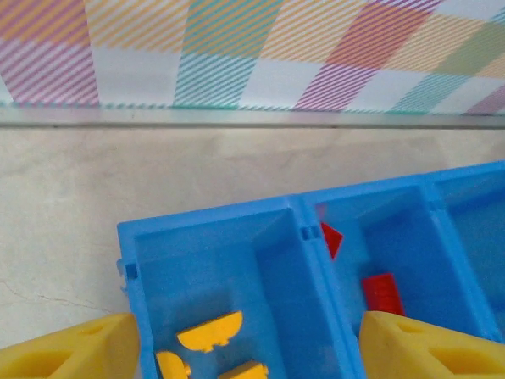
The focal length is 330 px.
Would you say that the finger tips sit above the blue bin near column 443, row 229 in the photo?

No.

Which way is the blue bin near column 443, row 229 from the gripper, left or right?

Right!

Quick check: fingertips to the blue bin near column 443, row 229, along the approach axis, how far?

22.1 cm more.

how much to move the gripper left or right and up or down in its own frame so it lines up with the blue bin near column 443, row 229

The gripper should go 20.0 cm to the right and 9.7 cm down.

